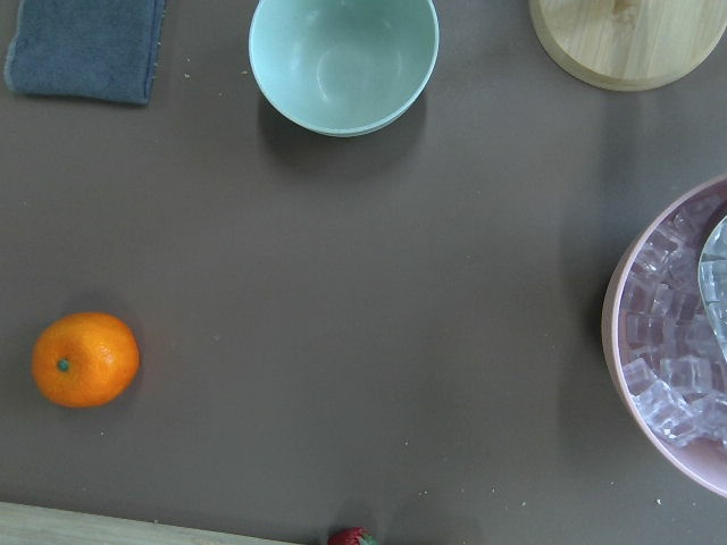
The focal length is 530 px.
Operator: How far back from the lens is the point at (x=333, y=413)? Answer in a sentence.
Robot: The z-distance from the camera to the point at (x=333, y=413) is 412 mm.
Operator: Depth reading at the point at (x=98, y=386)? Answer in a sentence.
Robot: The camera's distance to the point at (x=98, y=386) comes out to 380 mm.
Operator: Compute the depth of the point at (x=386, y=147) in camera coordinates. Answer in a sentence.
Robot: The range from the camera to the point at (x=386, y=147) is 419 mm.
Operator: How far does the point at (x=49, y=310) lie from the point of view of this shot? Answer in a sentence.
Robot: The point at (x=49, y=310) is at a depth of 438 mm.
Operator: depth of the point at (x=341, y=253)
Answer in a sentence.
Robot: The point at (x=341, y=253) sits 418 mm from the camera.
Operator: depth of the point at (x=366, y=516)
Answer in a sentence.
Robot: The distance between the lens and the point at (x=366, y=516) is 405 mm.
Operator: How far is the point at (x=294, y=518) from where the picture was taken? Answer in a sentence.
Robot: The distance from the camera to the point at (x=294, y=518) is 410 mm.
